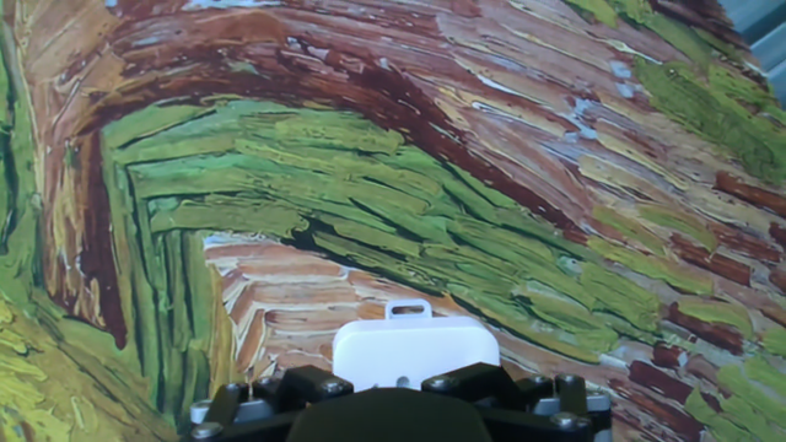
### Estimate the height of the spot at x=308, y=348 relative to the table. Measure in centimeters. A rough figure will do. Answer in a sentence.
Its height is 0 cm.

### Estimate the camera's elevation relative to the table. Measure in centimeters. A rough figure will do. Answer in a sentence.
It's 25 cm up.

